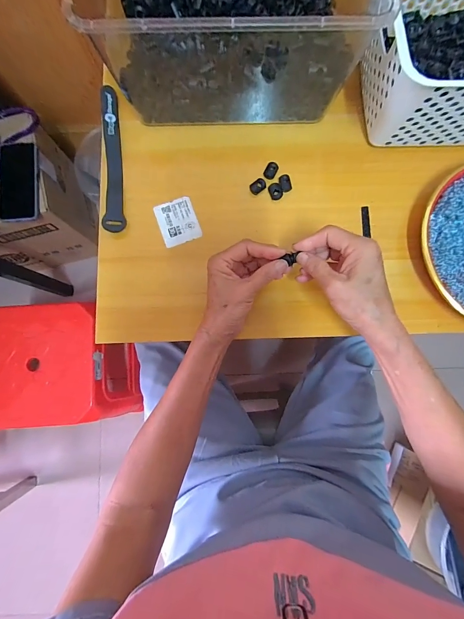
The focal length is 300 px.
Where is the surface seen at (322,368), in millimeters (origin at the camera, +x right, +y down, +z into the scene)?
(177, 116, 576)

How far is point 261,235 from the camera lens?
38.1 cm

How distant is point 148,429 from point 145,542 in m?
0.097

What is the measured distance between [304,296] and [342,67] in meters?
0.255

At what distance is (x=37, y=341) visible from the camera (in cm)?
60.0

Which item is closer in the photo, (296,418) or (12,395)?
(296,418)

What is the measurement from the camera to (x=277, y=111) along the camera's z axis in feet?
1.289

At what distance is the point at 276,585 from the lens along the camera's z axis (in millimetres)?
230

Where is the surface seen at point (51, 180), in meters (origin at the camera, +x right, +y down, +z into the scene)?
(-0.410, -0.294, 0.671)

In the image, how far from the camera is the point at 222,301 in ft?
1.015

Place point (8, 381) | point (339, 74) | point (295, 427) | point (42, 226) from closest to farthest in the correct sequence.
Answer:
1. point (339, 74)
2. point (295, 427)
3. point (8, 381)
4. point (42, 226)

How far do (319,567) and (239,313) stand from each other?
0.222 metres

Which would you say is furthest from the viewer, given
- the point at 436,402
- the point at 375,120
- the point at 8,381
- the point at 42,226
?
the point at 42,226

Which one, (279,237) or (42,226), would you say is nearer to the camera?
(279,237)

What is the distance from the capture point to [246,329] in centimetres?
36.1

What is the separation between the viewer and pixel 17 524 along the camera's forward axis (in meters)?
1.174

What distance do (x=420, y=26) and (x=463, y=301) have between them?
0.356 meters

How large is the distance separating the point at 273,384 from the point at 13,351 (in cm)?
63.7

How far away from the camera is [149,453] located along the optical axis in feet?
0.987

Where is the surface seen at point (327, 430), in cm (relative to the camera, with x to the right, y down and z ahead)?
(16.0, 20.3, 49.5)

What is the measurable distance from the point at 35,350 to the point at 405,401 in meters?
0.648

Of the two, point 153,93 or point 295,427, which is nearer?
point 153,93

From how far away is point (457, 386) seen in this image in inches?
34.21
